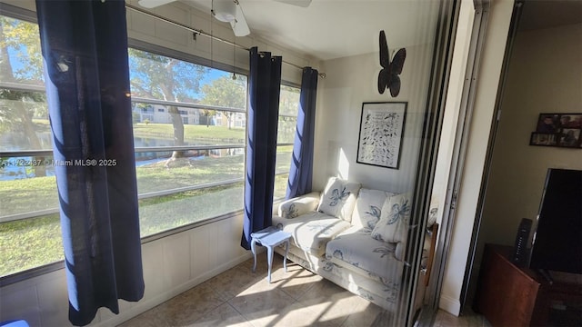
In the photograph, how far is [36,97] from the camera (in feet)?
3.48

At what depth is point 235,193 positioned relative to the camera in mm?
2117

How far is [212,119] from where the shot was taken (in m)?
1.88

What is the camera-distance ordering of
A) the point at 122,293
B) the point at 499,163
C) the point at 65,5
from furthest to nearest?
the point at 499,163 > the point at 122,293 > the point at 65,5

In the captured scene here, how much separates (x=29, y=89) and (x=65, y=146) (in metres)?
0.37

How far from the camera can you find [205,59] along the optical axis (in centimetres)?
168

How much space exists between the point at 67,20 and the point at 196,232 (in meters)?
1.48

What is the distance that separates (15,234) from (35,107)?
0.63 m

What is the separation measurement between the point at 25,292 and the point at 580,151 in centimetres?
333

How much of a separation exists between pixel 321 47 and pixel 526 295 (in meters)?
2.04

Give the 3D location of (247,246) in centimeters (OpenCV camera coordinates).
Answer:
(-41, 79, 209)

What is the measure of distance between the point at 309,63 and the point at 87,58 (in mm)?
1386

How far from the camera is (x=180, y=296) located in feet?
5.65

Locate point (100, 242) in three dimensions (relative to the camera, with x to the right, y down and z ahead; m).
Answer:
(-1.00, 0.42, 1.15)

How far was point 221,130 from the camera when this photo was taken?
196 centimetres

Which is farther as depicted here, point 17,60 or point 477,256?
point 477,256

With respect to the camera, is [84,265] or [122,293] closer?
[84,265]

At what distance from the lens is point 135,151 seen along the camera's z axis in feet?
4.63

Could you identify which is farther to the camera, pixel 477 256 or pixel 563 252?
pixel 477 256

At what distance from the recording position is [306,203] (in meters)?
2.08

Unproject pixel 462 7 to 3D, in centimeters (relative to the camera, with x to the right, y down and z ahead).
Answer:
(83, -76, 107)

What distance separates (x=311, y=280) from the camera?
6.22 feet

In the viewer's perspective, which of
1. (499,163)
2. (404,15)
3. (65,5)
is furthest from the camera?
(499,163)
